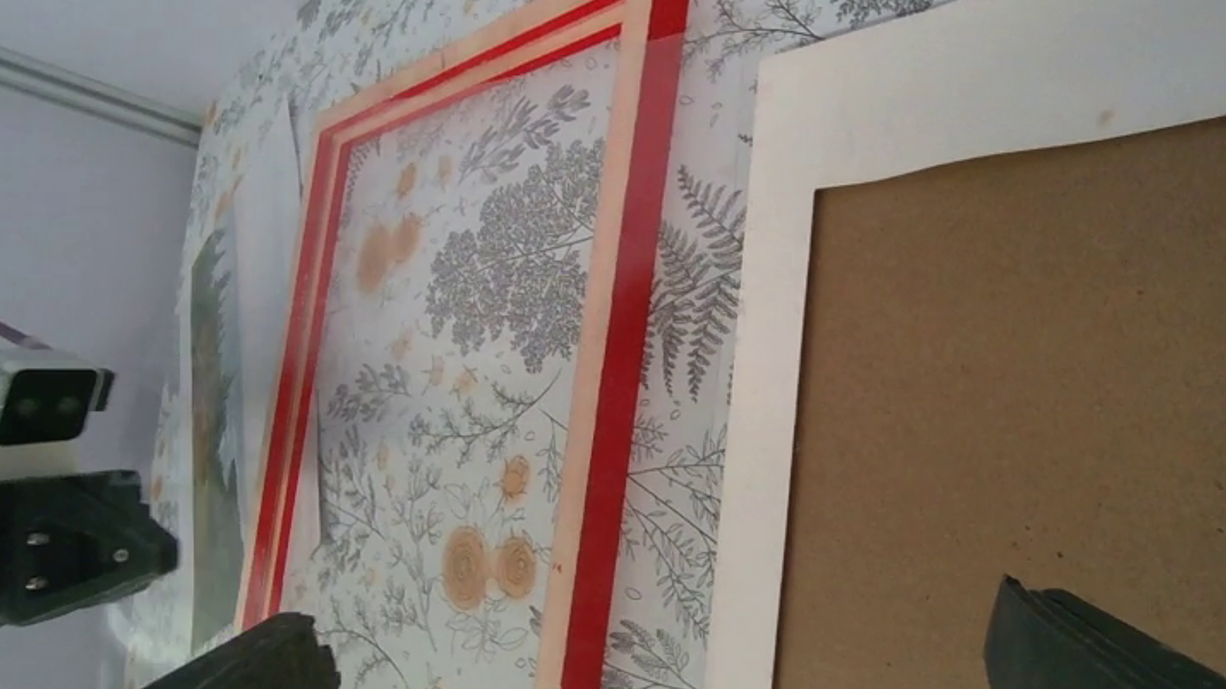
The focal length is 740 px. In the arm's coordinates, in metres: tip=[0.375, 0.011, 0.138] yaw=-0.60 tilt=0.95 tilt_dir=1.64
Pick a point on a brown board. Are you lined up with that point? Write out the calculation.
Brown board: at (1084, 367)
Where the gripper would land, going straight down: (995, 614)
Error right in the image: about 0.029 m
Error up in the image: about 0.059 m
Image right, in the arm's axes = (cos(yaw), sin(yaw)) = (cos(-0.60), sin(-0.60)) = (0.825, -0.565)
Image up, in the arm's axes = (-sin(yaw), cos(yaw)) = (0.565, 0.825)
Move = error right * image right + error up * image up = 0.029 * (0.825, -0.565) + 0.059 * (0.565, 0.825) = (0.057, 0.032) m
Goal = tip + move = (0.375, 0.011) + (0.057, 0.032) = (0.432, 0.043) m
Distance to move = sqrt(0.057^2 + 0.032^2) = 0.065 m
Lined up (within 0.02 m)? 0.065 >= 0.02, so no
